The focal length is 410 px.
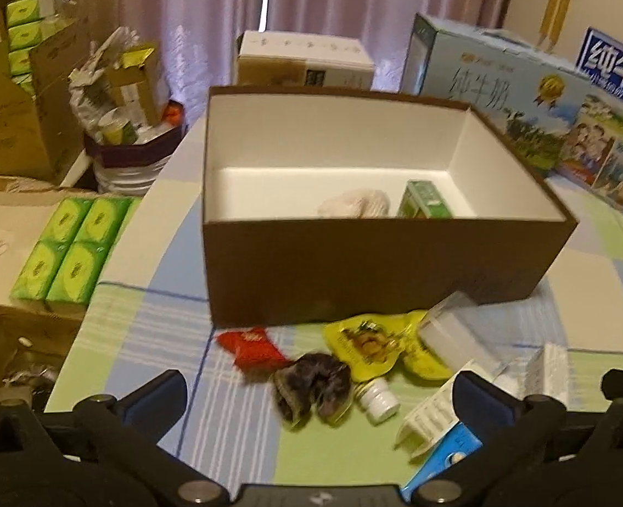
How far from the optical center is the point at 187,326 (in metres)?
0.345

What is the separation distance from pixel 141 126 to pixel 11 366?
2.259 ft

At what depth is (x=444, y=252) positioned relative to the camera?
326mm

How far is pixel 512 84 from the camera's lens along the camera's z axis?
0.505m

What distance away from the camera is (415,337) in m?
0.362

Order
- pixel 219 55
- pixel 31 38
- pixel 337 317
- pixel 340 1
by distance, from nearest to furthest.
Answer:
pixel 337 317, pixel 31 38, pixel 340 1, pixel 219 55

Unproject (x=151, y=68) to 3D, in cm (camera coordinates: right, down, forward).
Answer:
(-41.1, -47.7, 92.2)

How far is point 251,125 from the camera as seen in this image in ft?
1.554

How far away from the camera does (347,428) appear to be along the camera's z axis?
0.967 ft

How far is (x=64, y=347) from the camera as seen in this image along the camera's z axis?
0.533 metres

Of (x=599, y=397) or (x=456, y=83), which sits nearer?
(x=599, y=397)

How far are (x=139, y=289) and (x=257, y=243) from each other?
0.514 ft

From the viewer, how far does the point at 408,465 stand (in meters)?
0.274

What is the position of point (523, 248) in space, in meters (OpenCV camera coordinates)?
(0.195, -0.007, 0.342)

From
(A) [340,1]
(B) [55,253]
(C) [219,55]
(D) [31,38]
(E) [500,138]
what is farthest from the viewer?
(C) [219,55]

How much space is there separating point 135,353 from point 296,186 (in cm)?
28.0

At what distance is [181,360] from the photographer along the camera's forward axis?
0.320 meters

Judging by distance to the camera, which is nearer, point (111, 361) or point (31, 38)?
point (111, 361)

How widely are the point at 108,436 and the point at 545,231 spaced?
0.368m

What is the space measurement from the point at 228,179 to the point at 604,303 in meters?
0.506

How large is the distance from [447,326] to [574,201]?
1.363 feet

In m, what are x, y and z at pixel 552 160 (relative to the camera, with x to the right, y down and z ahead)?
(0.404, -0.163, 0.594)
